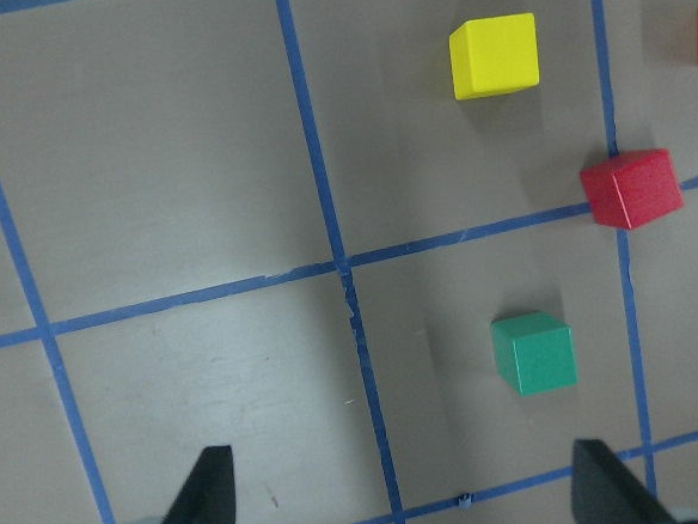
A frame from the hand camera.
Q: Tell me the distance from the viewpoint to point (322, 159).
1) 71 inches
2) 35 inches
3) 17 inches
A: 3)
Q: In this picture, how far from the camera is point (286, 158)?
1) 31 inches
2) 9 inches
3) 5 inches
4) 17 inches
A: 4)
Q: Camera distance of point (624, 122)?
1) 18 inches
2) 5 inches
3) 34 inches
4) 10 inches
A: 1)
